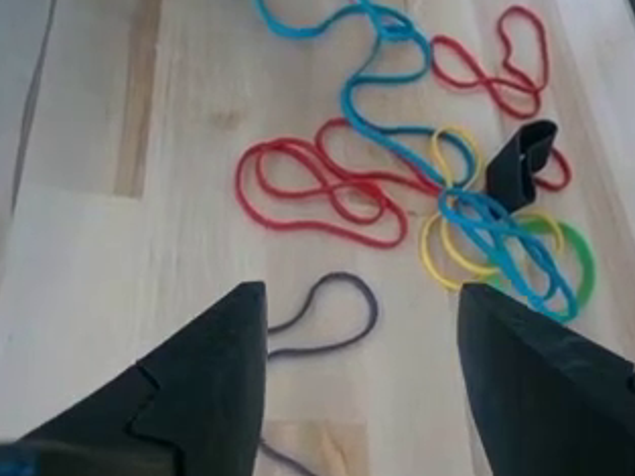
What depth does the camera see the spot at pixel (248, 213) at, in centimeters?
26.4 cm
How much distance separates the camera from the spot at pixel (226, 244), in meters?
0.255 m
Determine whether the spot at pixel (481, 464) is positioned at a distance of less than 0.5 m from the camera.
yes
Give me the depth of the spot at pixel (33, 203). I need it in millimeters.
232 mm
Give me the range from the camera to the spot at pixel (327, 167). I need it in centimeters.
28.8 cm
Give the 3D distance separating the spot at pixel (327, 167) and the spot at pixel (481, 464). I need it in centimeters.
13.5 cm
